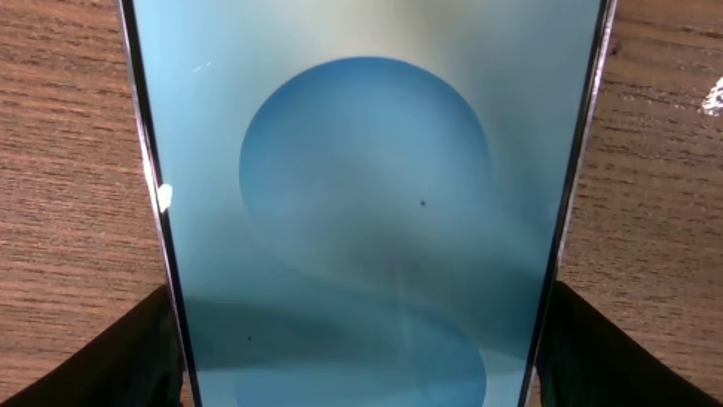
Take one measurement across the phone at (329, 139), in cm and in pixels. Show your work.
Real size ≈ 6.9 cm
Edge pixels: (141, 139), (582, 139)
Apparent size = 582 - 141 = 441 px
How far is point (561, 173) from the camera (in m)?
0.077
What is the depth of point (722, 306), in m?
0.104
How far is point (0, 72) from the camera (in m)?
0.079
